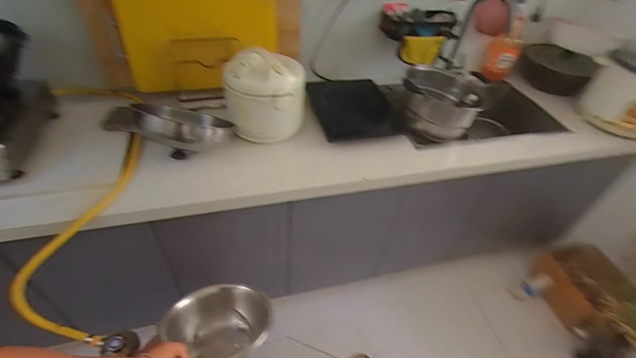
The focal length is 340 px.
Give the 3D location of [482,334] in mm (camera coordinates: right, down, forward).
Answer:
(754, 714, 1540)

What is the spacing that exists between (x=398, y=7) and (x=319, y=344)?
4.539 feet

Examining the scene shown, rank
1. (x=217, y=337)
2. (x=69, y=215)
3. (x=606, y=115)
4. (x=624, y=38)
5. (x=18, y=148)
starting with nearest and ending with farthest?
(x=217, y=337) < (x=69, y=215) < (x=18, y=148) < (x=606, y=115) < (x=624, y=38)

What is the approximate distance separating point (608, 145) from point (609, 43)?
21.69 inches

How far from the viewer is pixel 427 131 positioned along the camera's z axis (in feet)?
3.779

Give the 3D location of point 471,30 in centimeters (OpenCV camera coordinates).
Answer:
(62.1, -60.2, 135.7)

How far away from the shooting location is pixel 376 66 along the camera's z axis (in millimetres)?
1455

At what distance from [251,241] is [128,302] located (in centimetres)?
46.9

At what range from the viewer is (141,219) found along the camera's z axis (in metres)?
0.850

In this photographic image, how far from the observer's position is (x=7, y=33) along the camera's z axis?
0.811 m

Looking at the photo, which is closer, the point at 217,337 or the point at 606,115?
the point at 217,337

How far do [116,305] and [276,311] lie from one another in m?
0.619

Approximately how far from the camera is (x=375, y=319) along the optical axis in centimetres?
149.7

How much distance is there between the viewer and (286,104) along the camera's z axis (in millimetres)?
975

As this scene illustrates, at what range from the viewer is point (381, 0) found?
1221mm

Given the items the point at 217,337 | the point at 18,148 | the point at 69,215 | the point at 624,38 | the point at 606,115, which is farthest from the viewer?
the point at 624,38

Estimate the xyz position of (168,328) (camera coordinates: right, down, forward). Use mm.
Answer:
(-295, 295, 660)

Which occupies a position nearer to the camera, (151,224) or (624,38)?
(151,224)

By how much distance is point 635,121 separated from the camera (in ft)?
3.902

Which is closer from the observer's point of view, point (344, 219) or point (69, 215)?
point (69, 215)

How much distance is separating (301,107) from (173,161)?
1.326 ft

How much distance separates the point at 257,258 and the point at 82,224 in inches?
27.15

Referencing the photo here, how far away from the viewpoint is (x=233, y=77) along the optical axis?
0.953m
